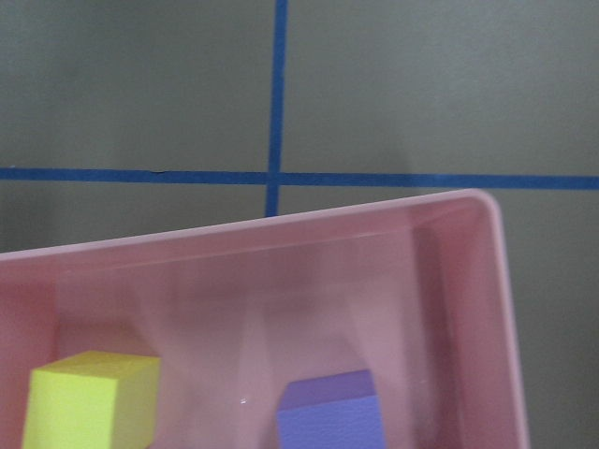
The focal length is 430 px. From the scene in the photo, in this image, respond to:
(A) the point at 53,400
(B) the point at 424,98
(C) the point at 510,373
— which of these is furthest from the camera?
(B) the point at 424,98

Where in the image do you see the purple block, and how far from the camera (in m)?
(333, 412), 0.253 m

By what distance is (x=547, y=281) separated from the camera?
0.32 metres

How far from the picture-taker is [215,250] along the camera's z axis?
0.31 metres

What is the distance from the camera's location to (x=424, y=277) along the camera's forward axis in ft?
1.05

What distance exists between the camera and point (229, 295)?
33.2cm

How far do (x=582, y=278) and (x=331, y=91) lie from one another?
0.23 meters

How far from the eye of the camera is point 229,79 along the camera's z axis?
351 millimetres

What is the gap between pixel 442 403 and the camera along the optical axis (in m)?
0.31

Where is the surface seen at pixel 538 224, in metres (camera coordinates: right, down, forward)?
(0.178, 0.001, 0.322)

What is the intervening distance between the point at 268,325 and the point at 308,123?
0.16 metres

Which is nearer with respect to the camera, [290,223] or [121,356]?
[290,223]

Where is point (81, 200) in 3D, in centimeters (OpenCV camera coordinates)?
(-17.7, -1.8, 35.0)

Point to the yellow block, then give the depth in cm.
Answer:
(88, 401), 26.8 cm

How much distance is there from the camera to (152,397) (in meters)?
0.32

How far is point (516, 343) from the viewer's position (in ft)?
1.03

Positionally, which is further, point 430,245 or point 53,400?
point 430,245

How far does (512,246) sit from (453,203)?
100mm

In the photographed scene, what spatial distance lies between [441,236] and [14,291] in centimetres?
31.9
